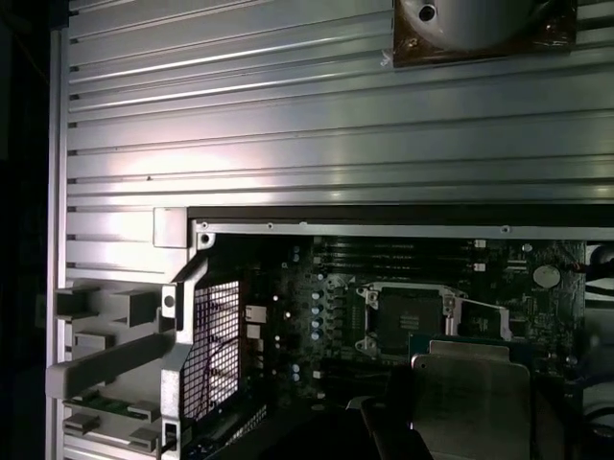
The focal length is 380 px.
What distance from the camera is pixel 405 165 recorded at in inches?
13.83

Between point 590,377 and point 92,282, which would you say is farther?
point 92,282

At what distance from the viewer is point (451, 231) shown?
0.195 metres

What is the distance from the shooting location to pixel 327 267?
0.358 meters

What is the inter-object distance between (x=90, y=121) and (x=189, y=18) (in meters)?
0.174

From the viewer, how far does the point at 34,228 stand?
1.570 m

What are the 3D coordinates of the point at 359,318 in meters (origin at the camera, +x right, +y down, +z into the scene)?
(0.050, 0.075, 0.349)

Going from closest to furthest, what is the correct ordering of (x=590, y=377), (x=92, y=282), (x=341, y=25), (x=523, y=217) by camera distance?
(x=523, y=217) → (x=590, y=377) → (x=341, y=25) → (x=92, y=282)

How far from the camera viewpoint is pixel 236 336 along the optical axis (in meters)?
0.347

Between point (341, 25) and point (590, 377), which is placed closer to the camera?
point (590, 377)

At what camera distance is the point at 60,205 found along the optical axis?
47.3 cm

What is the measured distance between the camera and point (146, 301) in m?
0.425

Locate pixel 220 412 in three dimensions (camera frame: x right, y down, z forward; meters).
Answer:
(-0.072, 0.149, 0.320)

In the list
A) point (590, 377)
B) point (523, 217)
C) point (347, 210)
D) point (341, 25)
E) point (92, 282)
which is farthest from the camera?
point (92, 282)

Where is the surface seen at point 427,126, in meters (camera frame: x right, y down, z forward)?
(0.111, -0.100, 0.344)

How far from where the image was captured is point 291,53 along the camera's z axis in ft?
1.288

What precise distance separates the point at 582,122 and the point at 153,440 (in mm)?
504

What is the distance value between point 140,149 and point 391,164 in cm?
29.1

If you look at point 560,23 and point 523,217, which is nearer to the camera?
point 523,217

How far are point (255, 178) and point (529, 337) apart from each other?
289mm

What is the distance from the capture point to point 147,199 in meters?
0.439

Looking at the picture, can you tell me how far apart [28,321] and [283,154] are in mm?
1670

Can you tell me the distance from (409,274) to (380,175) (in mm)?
96
